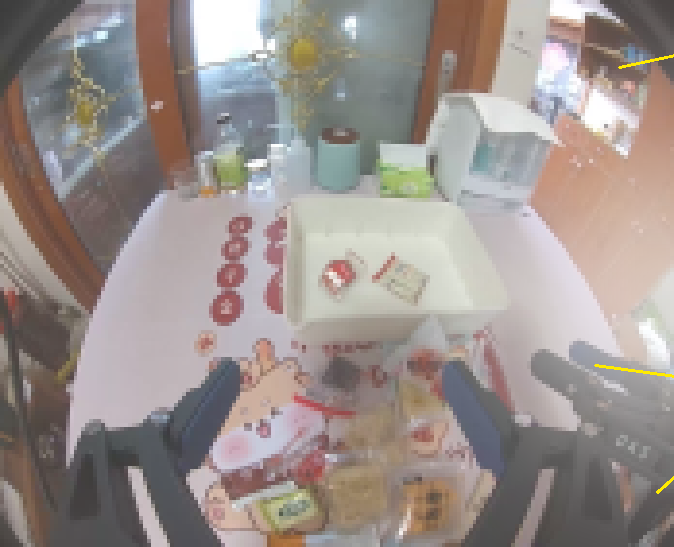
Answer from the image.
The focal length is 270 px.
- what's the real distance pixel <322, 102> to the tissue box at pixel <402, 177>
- about 271 millimetres
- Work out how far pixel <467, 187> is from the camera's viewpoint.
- about 537 millimetres
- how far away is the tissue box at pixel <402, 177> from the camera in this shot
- about 584 millimetres
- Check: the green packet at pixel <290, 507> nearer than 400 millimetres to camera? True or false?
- true
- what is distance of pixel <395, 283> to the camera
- about 429 millimetres
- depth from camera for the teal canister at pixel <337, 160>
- about 561 millimetres
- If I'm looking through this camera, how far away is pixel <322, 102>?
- about 558 millimetres
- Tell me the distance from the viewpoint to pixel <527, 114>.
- about 418 millimetres
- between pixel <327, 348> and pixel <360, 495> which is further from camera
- pixel <327, 348>
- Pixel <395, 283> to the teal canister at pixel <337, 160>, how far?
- about 313 millimetres
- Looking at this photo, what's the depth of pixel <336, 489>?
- about 209 millimetres
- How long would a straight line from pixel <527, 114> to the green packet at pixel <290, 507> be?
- about 821 millimetres
